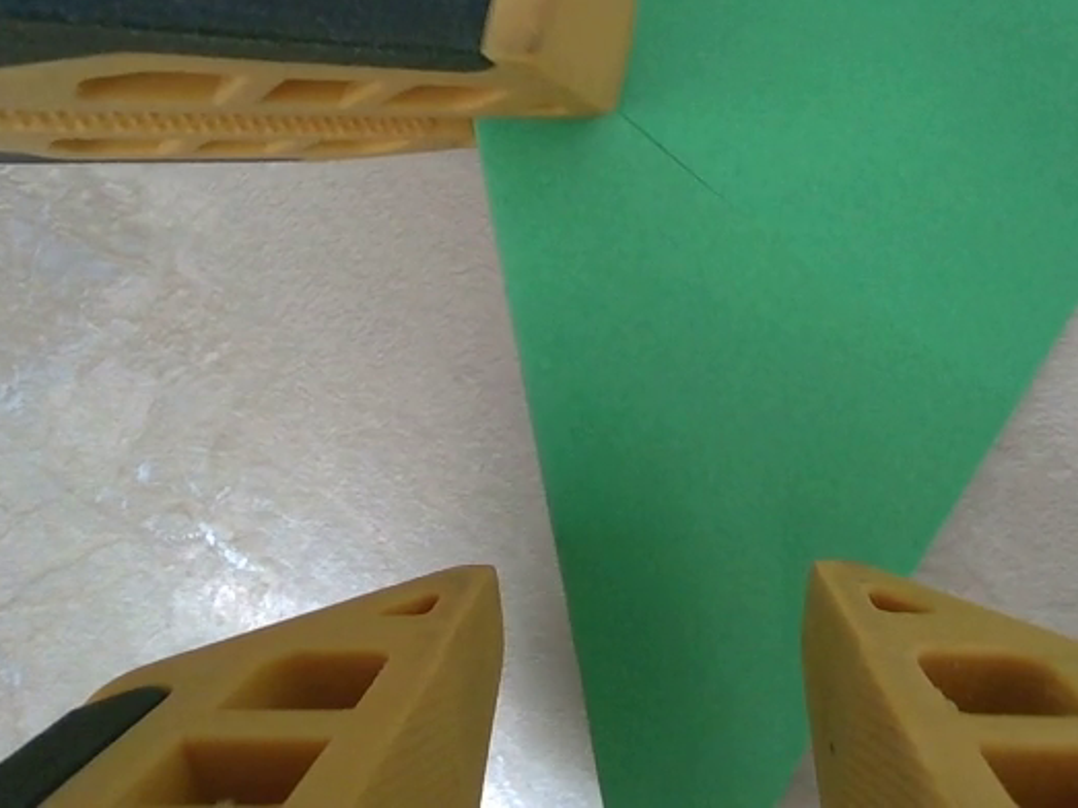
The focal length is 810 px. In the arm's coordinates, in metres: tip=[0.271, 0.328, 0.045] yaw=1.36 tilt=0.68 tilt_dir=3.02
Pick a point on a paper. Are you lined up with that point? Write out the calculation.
Paper: at (881, 128)
Spot straight below the gripper: (670, 571)
Error right in the picture ~ 0.034 m
Error up in the picture ~ 0.069 m
Picture right, in the arm's axes = (cos(yaw), sin(yaw)) = (cos(1.36), sin(1.36)) = (0.209, 0.978)
Picture up, in the arm's axes = (-sin(yaw), cos(yaw)) = (-0.978, 0.209)
Move = error right * picture right + error up * picture up = 0.034 * (0.209, 0.978) + 0.069 * (-0.978, 0.209) = (-0.060, 0.048) m
New position = tip + move = (0.271, 0.328) + (-0.060, 0.048) = (0.211, 0.376) m
Length of the move = sqrt((-0.060)**2 + 0.048**2) = 0.077 m
Lined up (within 0.02 m)? 0.077 >= 0.02, so no
